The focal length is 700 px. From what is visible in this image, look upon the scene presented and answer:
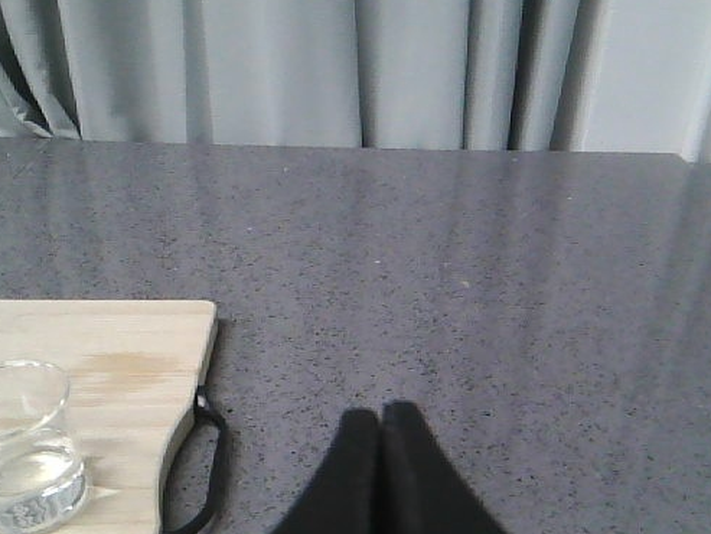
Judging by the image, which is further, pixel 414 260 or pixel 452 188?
pixel 452 188

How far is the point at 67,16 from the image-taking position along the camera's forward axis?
0.685 meters

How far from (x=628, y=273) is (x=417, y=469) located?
0.499 metres

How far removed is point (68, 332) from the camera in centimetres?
43.7

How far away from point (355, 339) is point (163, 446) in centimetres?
14.9

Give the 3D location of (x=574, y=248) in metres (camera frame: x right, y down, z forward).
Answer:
(0.182, -0.015, 0.578)

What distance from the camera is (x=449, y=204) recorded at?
646 mm

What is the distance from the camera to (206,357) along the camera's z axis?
428 millimetres

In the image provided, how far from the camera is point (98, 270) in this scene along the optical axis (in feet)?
1.752

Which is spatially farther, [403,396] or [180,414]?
[403,396]

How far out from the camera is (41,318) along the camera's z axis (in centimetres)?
44.9

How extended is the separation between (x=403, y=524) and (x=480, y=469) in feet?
0.998

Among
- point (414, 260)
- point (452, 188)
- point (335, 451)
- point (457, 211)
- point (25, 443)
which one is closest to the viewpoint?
point (335, 451)

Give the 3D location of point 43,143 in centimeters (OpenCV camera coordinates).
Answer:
(-31.7, -12.6, 74.2)

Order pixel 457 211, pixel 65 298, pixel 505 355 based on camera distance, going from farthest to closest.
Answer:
pixel 457 211
pixel 65 298
pixel 505 355

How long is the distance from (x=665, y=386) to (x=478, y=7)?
1.418 ft

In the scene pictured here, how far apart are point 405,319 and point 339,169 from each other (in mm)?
266

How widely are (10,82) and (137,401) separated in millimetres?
473

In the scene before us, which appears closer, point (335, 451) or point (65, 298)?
point (335, 451)

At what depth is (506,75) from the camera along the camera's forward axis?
0.731 meters

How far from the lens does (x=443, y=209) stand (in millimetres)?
637

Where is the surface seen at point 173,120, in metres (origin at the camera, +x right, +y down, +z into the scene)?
(-0.193, -0.156, 0.762)

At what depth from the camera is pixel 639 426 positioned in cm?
39.7
